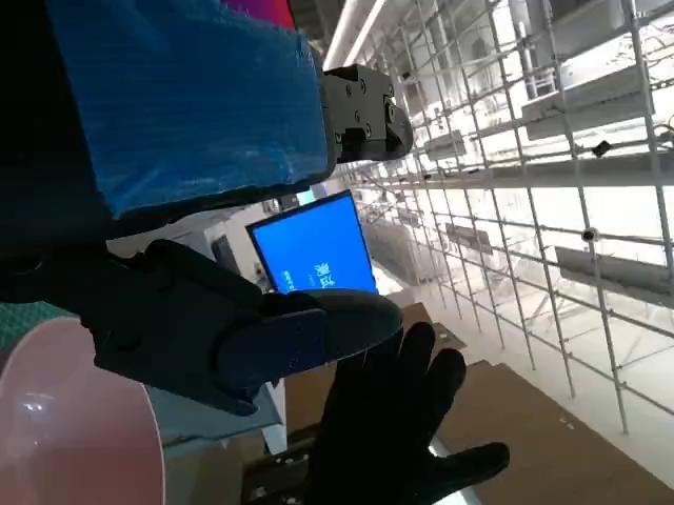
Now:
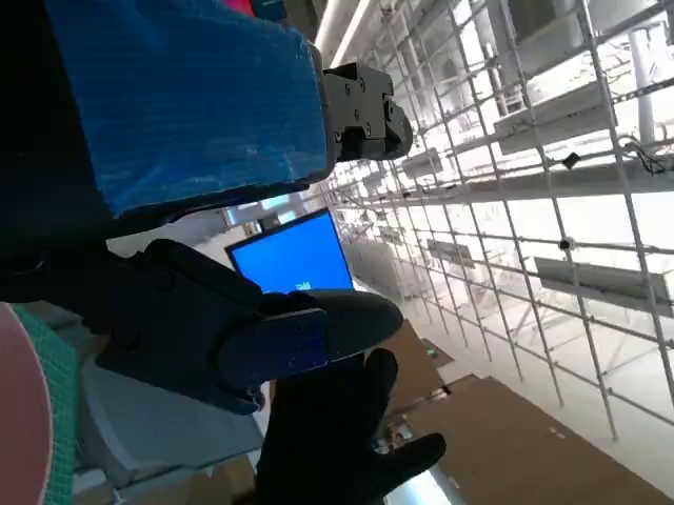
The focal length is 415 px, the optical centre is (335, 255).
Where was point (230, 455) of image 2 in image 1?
[244, 429]
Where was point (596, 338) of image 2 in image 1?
[613, 331]
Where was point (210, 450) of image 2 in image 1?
[226, 424]
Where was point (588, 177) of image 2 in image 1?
[618, 166]
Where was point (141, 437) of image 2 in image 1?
[161, 407]
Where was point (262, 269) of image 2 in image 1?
[282, 250]
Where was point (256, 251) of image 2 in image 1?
[276, 231]
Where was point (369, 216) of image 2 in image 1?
[387, 197]
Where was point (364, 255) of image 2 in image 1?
[381, 236]
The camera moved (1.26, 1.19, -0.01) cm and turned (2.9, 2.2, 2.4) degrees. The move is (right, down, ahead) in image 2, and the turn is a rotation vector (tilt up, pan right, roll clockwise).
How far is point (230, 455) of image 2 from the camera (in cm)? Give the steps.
Match in image 1: (244, 429)
Lens distortion: small
Without the rotation = (244, 429) rotated by (-2.9, -2.2, -2.4) degrees = (233, 460)
Disparity in y = 460 - 455 = 5 px, too small to triangulate
Estimated depth: about 106.1 cm
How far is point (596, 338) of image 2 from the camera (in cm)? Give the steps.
Match in image 1: (613, 331)
Lens distortion: small
Without the rotation = (613, 331) rotated by (-2.9, -2.2, -2.4) degrees = (596, 339)
Disparity in y = 339 - 338 = 1 px, too small to triangulate
Estimated depth: about 325.5 cm
